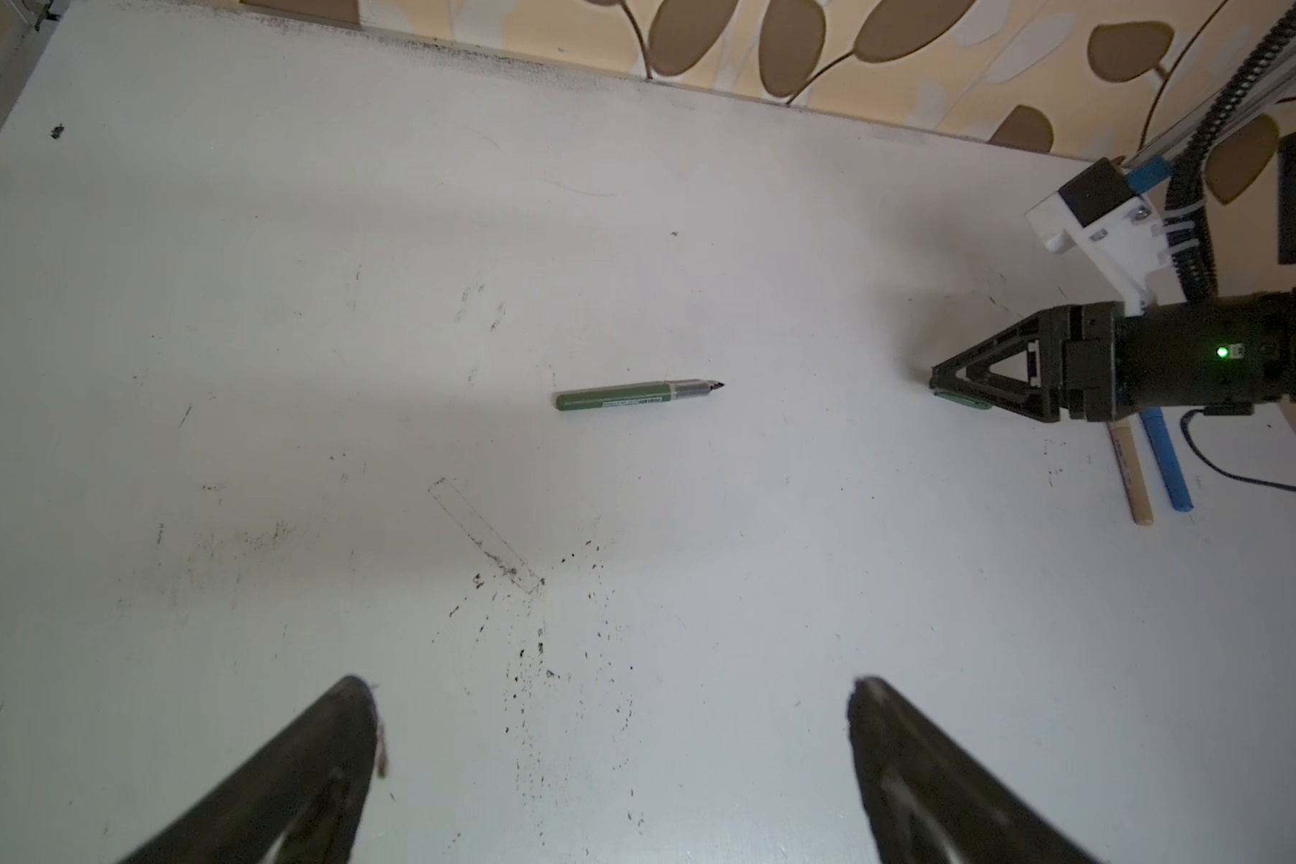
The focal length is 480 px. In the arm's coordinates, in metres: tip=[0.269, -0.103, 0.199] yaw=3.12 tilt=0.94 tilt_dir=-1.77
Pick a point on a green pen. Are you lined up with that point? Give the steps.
Green pen: at (661, 391)
Where the gripper would land, going straight down: (529, 693)
Offset right in the picture ≈ 0.078 m
Offset up in the picture ≈ 0.175 m
Picture right, in the arm's axes = (cos(yaw), sin(yaw)) = (cos(3.12), sin(3.12)) = (-1.000, 0.022)
Picture up, in the arm's axes = (-sin(yaw), cos(yaw)) = (-0.022, -1.000)
Move = offset right × picture right + offset up × picture up = 0.078 × (-1.000, 0.022) + 0.175 × (-0.022, -1.000) = (-0.082, -0.173) m
New position = tip + move = (0.269, -0.103) + (-0.082, -0.173) = (0.187, -0.276) m
Distance to move = √((-0.082)² + (-0.173)²) = 0.191 m
Lined up (within 0.02 m)? 0.191 ≥ 0.02, so no
